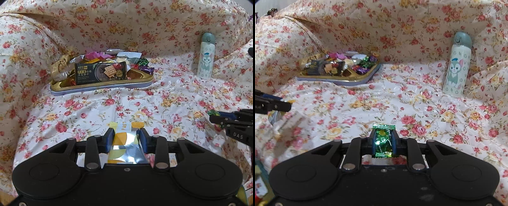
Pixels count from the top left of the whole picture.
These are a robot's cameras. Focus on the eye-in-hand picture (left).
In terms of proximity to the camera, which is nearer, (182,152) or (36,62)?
(182,152)

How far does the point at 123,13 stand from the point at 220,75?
17.79 inches

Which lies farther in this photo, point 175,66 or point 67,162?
point 175,66

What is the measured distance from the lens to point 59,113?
254mm

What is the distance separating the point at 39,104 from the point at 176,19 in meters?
0.51

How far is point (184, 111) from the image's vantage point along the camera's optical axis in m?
0.27

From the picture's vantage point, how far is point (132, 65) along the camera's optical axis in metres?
0.34

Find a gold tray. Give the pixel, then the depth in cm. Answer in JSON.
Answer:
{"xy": [101, 85], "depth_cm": 29.2}

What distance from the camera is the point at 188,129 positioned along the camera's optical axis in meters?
0.24

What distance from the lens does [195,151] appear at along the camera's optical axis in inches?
2.92

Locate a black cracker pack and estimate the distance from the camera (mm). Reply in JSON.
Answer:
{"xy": [101, 72], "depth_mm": 294}

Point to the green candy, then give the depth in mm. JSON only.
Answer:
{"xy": [212, 112], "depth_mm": 213}

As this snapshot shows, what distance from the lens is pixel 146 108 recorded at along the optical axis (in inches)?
11.08

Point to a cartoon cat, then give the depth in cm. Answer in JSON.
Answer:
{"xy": [205, 57], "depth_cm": 36.4}

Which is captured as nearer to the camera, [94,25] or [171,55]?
[94,25]

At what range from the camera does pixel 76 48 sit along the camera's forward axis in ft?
1.28

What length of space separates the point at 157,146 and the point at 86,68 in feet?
0.88

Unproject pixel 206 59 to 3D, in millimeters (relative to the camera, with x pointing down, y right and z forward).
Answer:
(-172, 309, 367)

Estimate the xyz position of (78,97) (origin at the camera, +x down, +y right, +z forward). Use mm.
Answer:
(-13, -130, 290)

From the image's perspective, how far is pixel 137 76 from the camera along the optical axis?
12.69 inches

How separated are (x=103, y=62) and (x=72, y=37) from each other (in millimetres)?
208

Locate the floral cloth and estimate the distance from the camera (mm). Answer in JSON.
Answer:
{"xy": [94, 108], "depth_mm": 273}
